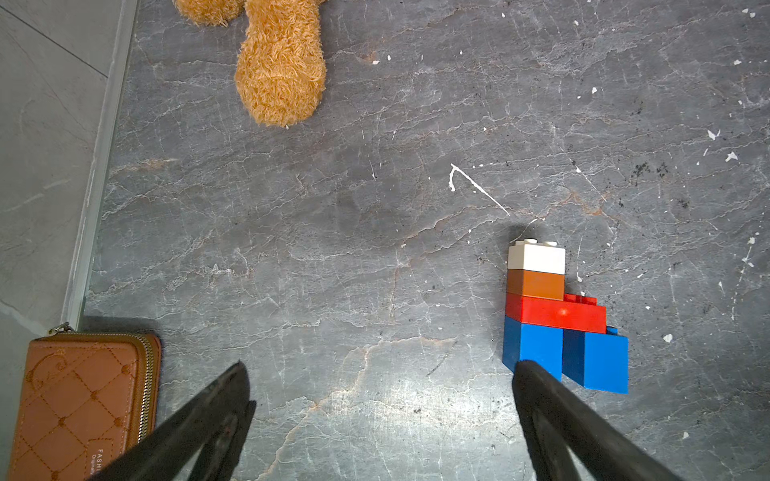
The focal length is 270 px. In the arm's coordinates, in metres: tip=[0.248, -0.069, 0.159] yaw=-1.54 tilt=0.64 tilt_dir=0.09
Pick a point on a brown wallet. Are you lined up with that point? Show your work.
Brown wallet: at (89, 389)
Spot straight below the gripper: (391, 320)
Error right in the picture: about -0.245 m
Error up in the picture: about -0.048 m
Picture right, in the arm's axes = (cos(yaw), sin(yaw)) = (cos(-1.54), sin(-1.54)) = (0.031, -1.000)
Picture up, in the arm's axes = (-sin(yaw), cos(yaw)) = (1.000, 0.031)
Move = error right * picture right + error up * picture up = -0.245 * (0.031, -1.000) + (-0.048) * (1.000, 0.031) = (-0.056, 0.244) m
New position = tip + move = (0.248, -0.069) + (-0.056, 0.244) = (0.192, 0.175) m
Distance to move = sqrt((-0.056)^2 + 0.244^2) = 0.250 m
Lined up (within 0.02 m)? 0.250 >= 0.02, so no
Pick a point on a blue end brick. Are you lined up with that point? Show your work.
Blue end brick: at (530, 341)
Spot straight below the gripper: (391, 320)
Error right in the picture: about 0.107 m
Error up in the picture: about -0.010 m
Picture right, in the arm's axes = (cos(yaw), sin(yaw)) = (cos(-1.54), sin(-1.54)) = (0.031, -1.000)
Picture up, in the arm's axes = (-sin(yaw), cos(yaw)) = (1.000, 0.031)
Move = error right * picture right + error up * picture up = 0.107 * (0.031, -1.000) + (-0.010) * (1.000, 0.031) = (-0.007, -0.107) m
New position = tip + move = (0.248, -0.069) + (-0.007, -0.107) = (0.241, -0.176) m
Distance to move = sqrt((-0.007)^2 + (-0.107)^2) = 0.107 m
Lined up (within 0.02 m)? 0.107 >= 0.02, so no
